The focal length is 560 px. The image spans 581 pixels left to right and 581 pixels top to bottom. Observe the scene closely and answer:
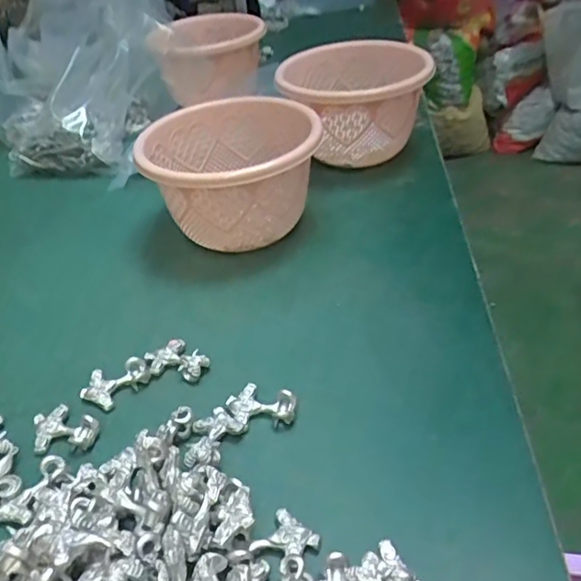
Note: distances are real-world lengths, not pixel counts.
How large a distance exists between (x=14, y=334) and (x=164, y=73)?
375mm

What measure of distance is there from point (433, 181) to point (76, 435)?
372mm

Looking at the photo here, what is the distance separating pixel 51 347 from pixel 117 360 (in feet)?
0.184

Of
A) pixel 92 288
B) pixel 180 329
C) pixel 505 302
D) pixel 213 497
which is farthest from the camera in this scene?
pixel 505 302

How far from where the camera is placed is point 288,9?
1.015 m

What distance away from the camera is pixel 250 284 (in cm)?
42.5

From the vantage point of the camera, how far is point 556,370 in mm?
1283

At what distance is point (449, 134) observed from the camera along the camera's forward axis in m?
2.418

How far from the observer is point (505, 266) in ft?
5.684

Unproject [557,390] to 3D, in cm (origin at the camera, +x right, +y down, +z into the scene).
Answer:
(58.1, 21.7, 122.3)

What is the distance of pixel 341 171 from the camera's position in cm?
57.0

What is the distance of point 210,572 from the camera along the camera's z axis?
251mm

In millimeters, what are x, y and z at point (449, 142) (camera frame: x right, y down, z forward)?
(691, -640, 2438)

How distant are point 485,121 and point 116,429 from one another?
8.945 feet

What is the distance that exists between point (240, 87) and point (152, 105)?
0.112 metres

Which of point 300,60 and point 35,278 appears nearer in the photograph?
point 35,278

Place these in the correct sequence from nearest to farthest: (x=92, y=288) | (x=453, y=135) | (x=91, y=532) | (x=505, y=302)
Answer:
(x=91, y=532)
(x=92, y=288)
(x=505, y=302)
(x=453, y=135)

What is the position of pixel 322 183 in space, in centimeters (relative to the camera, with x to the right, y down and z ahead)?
(3.1, -10.4, 54.6)

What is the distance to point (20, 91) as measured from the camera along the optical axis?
0.663 m

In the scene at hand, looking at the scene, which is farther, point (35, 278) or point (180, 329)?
point (35, 278)

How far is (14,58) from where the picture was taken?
65.9 cm

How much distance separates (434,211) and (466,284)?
0.310 ft
